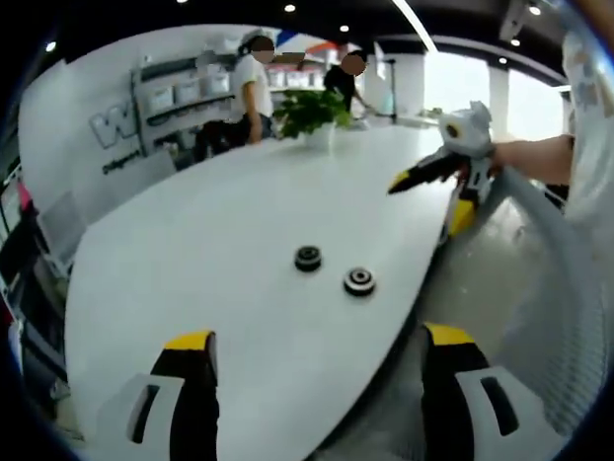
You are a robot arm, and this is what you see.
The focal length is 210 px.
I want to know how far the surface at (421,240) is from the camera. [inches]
13.4 inches.
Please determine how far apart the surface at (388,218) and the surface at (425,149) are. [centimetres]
74.3 centimetres.
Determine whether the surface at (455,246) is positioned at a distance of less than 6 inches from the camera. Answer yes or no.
No.
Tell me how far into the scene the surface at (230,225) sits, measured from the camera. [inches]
17.7 inches.
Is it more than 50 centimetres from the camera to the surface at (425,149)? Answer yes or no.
Yes.
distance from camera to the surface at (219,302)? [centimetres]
27.5 centimetres.
